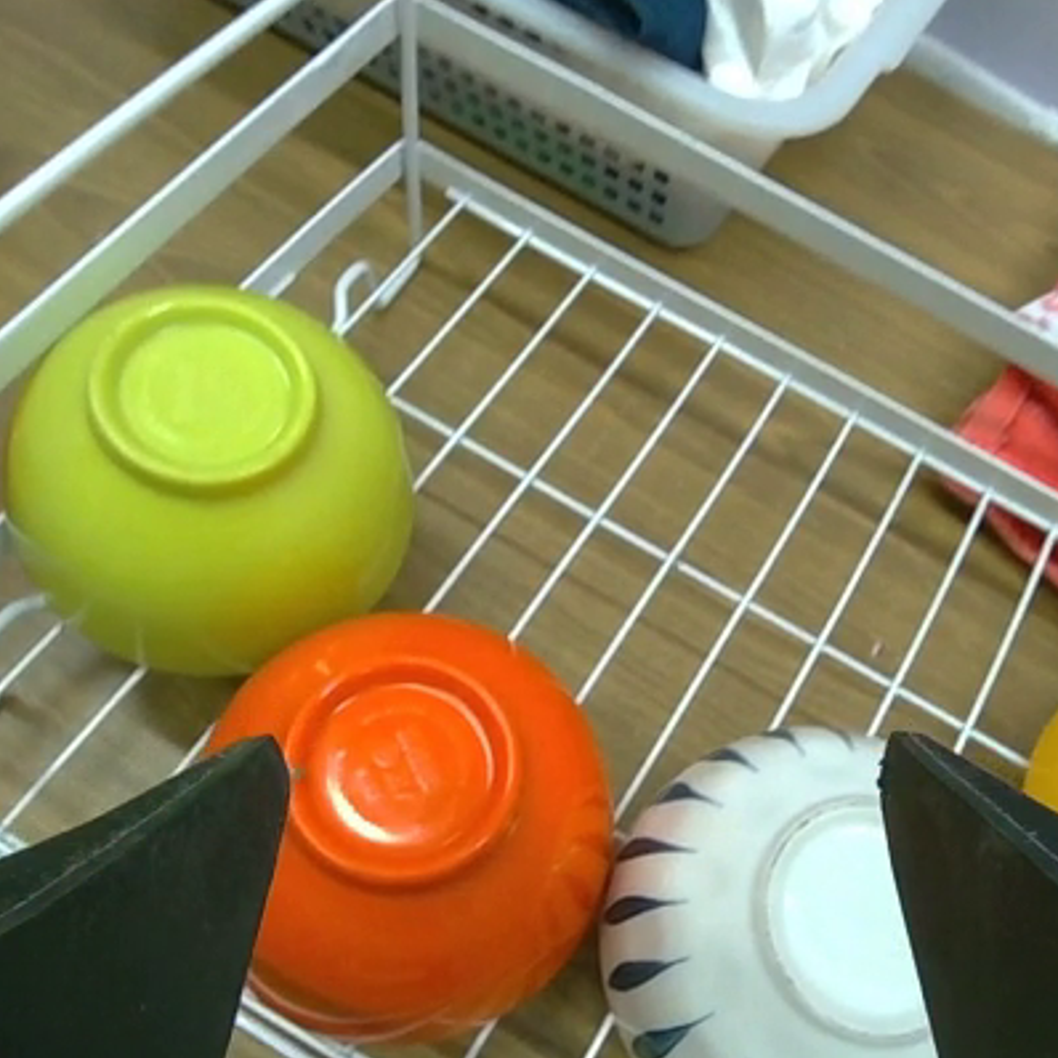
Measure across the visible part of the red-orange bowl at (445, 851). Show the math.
True size ≈ 10.2 cm
Opposite edges: (379, 616), (456, 1032)
Size in pixels = √((456 − 379)² + (1032 − 616)²) = 423 px
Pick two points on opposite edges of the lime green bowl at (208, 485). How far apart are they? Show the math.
True size ≈ 10.0 cm
Opposite edges: (28, 567), (379, 384)
Size in pixels = √((379 − 28)² + (567 − 384)²) = 396 px
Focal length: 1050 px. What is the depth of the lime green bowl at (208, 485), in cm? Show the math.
Depth = focal length × true size ÷ size in pixels = 1050 × 10.0 ÷ 396 = 26.5 cm
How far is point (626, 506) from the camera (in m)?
0.384
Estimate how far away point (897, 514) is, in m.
0.401
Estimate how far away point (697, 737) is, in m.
0.353
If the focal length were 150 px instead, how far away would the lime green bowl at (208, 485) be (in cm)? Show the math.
Depth = focal length × true size ÷ size in pixels = 150 × 10.0 ÷ 396 = 3.8 cm
